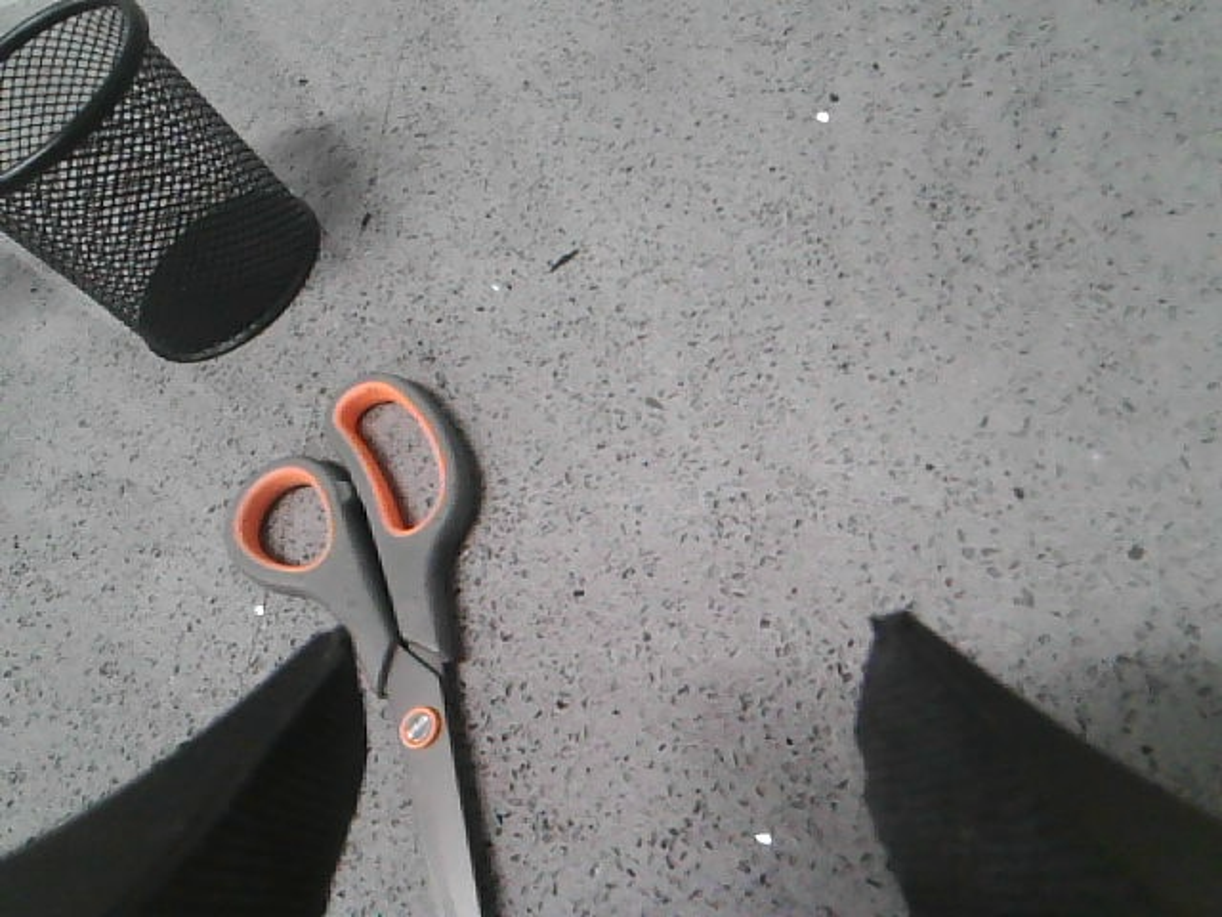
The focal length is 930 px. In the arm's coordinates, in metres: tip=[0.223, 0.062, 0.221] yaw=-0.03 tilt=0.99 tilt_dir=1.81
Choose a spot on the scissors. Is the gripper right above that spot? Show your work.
Scissors: at (379, 574)
Where the gripper would land: (821, 842)
Error right in the image ≈ -0.115 m
Error up in the image ≈ 0.082 m
Image right, in the arm's axes = (cos(yaw), sin(yaw)) = (cos(-0.03), sin(-0.03)) = (1.000, -0.030)
Image up, in the arm's axes = (-sin(yaw), cos(yaw)) = (0.030, 1.000)
Move = error right × image right + error up × image up = -0.115 × (1.000, -0.030) + 0.082 × (0.030, 1.000) = (-0.113, 0.085) m
Goal = tip + move = (0.223, 0.062) + (-0.113, 0.085) = (0.110, 0.147) m
Length of the move = √((-0.113)² + 0.085²) = 0.141 m
Lined up (within 0.02 m)? 0.141 ≥ 0.02, so no
